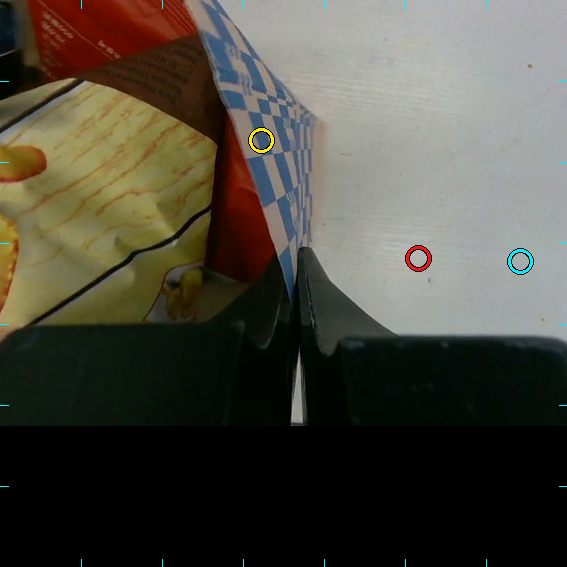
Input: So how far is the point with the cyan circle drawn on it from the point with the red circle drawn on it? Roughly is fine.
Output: 96 mm
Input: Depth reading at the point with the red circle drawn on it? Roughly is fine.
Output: 374 mm
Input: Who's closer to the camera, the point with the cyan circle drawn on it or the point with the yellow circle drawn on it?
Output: the point with the yellow circle drawn on it
